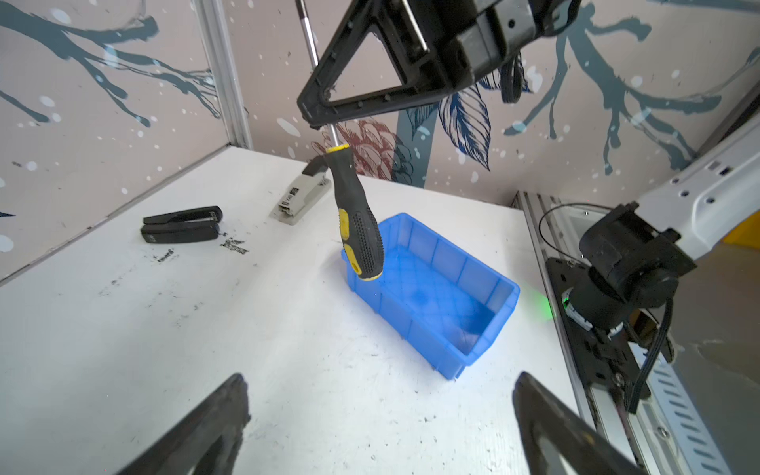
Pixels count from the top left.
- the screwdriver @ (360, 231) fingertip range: 8.7 centimetres
